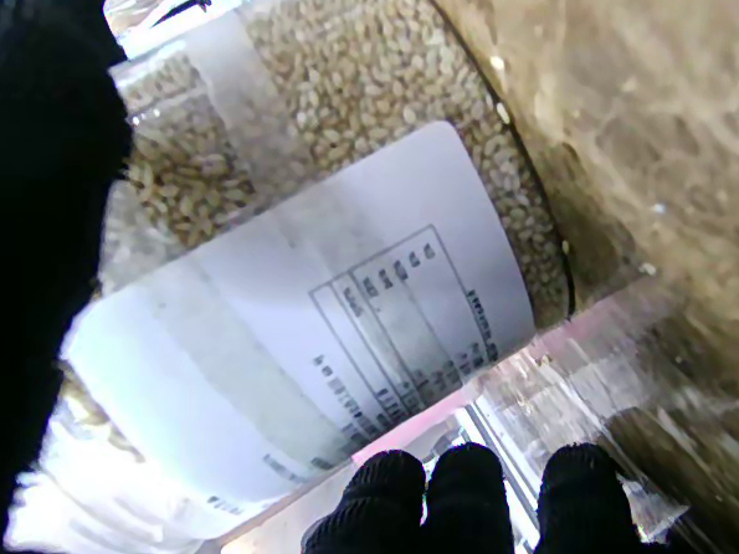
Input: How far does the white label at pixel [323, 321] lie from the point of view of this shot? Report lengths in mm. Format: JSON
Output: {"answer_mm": 96}
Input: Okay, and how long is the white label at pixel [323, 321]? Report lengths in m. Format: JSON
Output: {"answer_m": 0.062}
